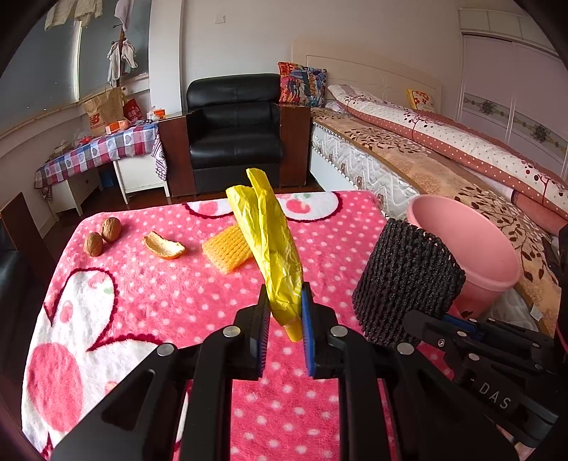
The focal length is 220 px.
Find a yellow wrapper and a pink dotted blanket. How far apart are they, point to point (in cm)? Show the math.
Yellow wrapper: pixel (257, 210), depth ≈ 11.9 cm
Pink dotted blanket: pixel (123, 301), depth ≈ 18.0 cm
Gap in the image plane ≈ 18.1 cm
Depth gap = 18.0 − 11.9 = 6.1 cm
Straight-line distance = √(gap in the image plane² + depth gap²) = √(18.1² + 6.1²) = 19.1 cm
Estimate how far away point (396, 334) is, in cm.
14.0
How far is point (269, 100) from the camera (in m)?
1.46
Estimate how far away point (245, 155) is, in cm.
120.2
